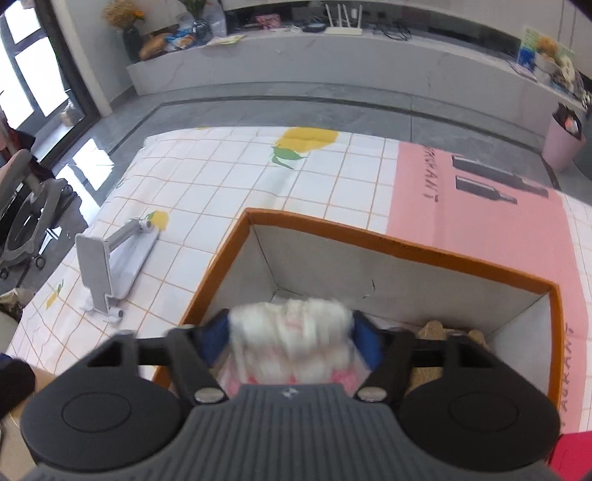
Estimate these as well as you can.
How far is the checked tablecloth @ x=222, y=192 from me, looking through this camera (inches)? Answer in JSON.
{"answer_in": 13.3}
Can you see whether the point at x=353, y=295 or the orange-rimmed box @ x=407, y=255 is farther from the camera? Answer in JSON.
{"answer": "point at x=353, y=295"}
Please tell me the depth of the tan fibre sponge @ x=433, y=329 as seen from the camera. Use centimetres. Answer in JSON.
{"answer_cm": 18.5}
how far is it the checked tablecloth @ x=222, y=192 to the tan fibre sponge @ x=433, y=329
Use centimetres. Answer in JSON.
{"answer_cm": 28.0}
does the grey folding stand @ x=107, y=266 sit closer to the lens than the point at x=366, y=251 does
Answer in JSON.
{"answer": false}
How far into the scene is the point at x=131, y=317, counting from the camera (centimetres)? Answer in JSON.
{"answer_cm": 25.7}
